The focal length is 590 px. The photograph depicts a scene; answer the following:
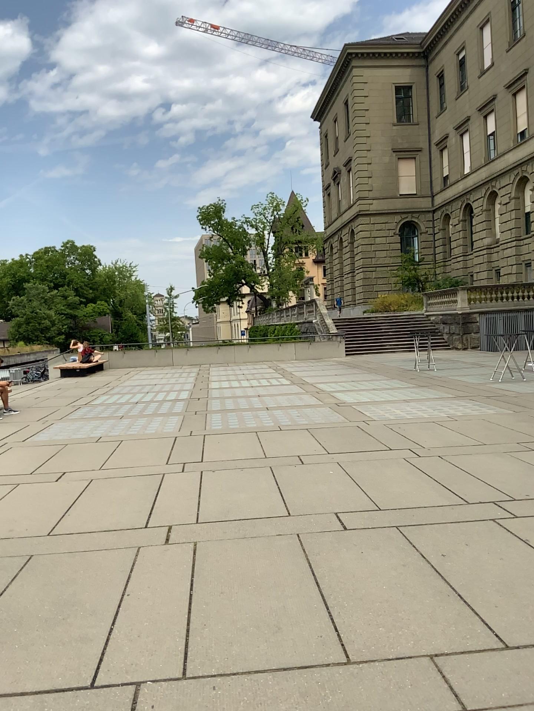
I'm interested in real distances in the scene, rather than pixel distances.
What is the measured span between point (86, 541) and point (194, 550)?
0.85 meters

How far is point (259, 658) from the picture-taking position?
2.72m

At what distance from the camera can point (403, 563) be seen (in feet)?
12.1

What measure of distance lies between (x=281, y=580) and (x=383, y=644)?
2.82ft

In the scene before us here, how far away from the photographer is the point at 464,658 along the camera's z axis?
2658 mm

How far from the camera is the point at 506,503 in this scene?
188 inches

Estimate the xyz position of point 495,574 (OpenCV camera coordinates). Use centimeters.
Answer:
(133, 130, 348)

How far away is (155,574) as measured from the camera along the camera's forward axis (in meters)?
3.66

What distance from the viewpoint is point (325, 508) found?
4.78 m

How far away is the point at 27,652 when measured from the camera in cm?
287

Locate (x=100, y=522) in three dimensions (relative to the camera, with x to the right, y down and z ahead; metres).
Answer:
(-1.32, 1.33, 4.66)

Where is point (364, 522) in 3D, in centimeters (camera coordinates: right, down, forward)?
(72, 127, 446)

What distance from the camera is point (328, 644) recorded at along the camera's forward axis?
9.23 feet

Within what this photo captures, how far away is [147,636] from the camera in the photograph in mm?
2953
